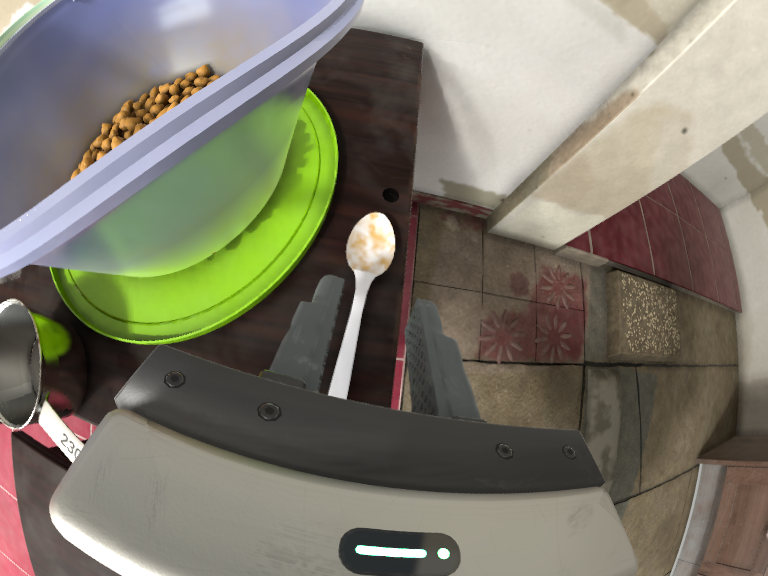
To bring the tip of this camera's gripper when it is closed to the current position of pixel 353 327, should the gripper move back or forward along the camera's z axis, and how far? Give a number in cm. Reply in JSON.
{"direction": "forward", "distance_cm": 2.7}

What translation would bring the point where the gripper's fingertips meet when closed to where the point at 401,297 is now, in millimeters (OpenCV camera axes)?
(15, -3, 49)

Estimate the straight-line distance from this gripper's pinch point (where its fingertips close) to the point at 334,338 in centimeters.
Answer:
4.8

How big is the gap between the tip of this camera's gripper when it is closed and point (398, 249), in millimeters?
68

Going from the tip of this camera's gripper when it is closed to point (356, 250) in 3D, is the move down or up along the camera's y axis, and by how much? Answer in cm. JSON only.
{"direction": "up", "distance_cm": 3.2}

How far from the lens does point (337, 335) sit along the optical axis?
18.8cm

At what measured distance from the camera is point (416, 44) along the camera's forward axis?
28.0 cm

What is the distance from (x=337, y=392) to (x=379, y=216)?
11.3 cm

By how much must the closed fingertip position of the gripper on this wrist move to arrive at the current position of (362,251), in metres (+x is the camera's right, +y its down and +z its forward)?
(-0.010, -0.032, 0.050)

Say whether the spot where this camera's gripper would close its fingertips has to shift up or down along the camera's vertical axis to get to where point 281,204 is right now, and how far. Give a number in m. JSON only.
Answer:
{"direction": "up", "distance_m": 0.064}

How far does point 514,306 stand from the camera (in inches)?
24.59

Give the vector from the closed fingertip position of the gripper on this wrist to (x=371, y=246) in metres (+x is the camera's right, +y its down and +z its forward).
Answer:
(-0.004, -0.035, 0.053)

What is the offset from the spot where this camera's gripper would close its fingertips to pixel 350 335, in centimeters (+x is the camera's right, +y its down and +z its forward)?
(-1.5, 1.8, 2.6)

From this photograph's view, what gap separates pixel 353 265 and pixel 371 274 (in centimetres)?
1.3

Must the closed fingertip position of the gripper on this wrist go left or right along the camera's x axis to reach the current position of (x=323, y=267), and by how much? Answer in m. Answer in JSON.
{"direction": "left", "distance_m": 0.034}

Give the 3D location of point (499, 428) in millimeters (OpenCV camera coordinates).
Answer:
(27, 33, 67)

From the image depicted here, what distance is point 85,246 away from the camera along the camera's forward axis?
2.84 inches

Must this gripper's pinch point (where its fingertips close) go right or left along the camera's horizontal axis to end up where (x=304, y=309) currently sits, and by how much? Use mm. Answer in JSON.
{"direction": "left", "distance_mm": 25}

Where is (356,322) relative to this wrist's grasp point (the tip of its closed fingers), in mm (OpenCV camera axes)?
(-12, 11, 28)
